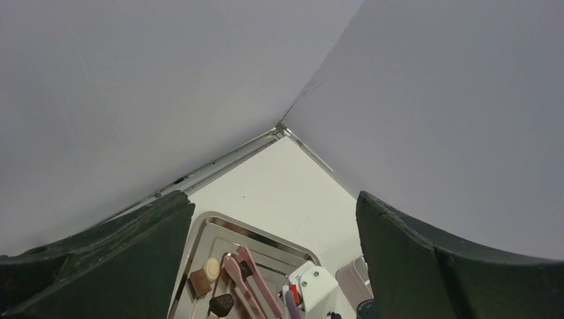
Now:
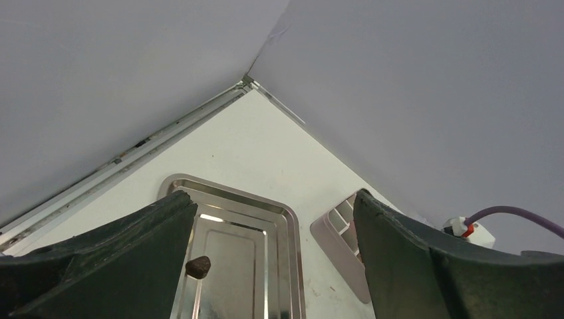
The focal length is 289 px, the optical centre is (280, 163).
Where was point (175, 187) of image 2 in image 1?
[207, 224]
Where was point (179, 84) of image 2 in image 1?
[219, 130]
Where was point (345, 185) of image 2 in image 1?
hidden
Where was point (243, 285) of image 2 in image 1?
out of view
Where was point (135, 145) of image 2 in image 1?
[174, 182]
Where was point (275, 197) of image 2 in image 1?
[300, 242]
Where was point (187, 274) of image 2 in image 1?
[209, 309]
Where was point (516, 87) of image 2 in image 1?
[550, 147]
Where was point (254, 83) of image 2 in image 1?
[286, 130]
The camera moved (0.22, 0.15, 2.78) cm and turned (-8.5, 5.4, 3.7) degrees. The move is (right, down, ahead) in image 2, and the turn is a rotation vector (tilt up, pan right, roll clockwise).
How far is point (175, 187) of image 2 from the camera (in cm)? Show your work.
In image 1: (207, 224)
Lens distortion: small
Without the rotation = (207, 224) rotated by (8.5, -5.4, -3.7) degrees = (182, 187)
Parallax in x = 182 - 175 = 7 px, too small to triangulate
Depth: about 47.8 cm
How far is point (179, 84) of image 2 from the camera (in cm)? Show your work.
In image 1: (219, 130)
Lens distortion: small
Without the rotation = (219, 130) rotated by (8.5, -5.4, -3.7) degrees = (184, 89)
Parallax in x = 184 - 179 = 5 px, too small to triangulate
Depth: about 50.4 cm
